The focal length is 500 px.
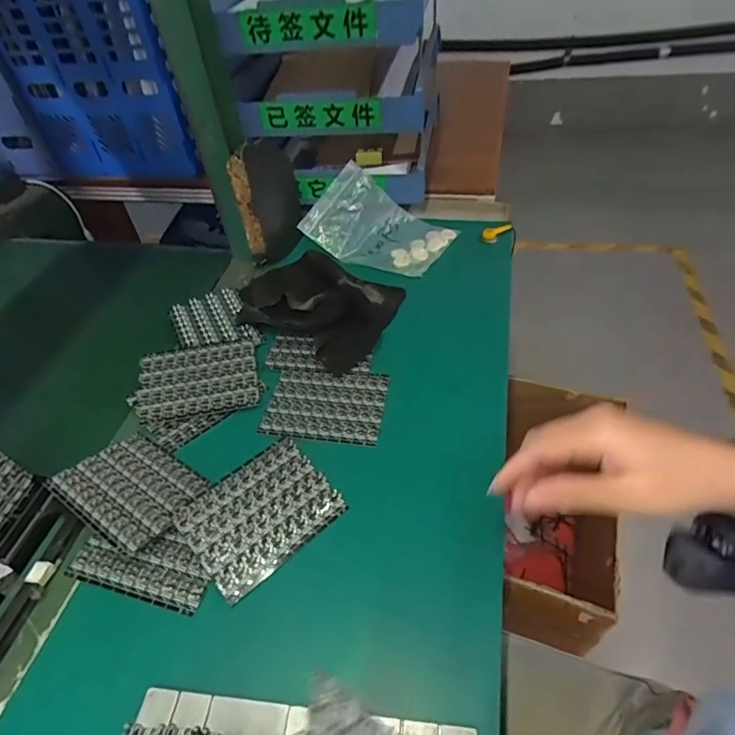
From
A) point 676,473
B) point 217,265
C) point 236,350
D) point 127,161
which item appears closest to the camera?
point 676,473

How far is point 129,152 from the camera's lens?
80.1 cm

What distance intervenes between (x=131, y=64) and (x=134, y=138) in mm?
110

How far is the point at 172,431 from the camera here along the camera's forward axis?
458 millimetres

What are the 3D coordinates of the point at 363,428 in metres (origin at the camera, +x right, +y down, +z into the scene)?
(-0.003, 0.055, 0.447)

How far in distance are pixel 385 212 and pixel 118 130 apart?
453mm

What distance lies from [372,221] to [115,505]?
0.45m

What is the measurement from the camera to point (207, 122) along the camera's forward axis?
523 mm

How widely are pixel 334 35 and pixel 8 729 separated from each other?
70.3 cm

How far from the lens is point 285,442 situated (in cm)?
42.9

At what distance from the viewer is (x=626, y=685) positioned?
1.571ft

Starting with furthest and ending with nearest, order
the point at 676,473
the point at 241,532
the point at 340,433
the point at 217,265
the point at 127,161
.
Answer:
1. the point at 127,161
2. the point at 217,265
3. the point at 340,433
4. the point at 241,532
5. the point at 676,473

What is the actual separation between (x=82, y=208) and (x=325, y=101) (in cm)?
55.3

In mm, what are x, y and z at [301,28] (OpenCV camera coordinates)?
(-72, -374, 553)

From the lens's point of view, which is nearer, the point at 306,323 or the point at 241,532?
the point at 241,532

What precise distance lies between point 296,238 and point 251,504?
39.3cm

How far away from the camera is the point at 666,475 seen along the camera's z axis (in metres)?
0.28

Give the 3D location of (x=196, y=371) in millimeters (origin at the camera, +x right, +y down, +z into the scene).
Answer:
(-169, 4, 495)

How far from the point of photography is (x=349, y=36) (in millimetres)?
551

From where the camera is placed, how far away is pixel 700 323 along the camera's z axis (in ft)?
5.38

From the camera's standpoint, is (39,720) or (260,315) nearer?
(39,720)

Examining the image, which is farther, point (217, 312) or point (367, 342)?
point (217, 312)

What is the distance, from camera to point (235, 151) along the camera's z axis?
52.4 cm
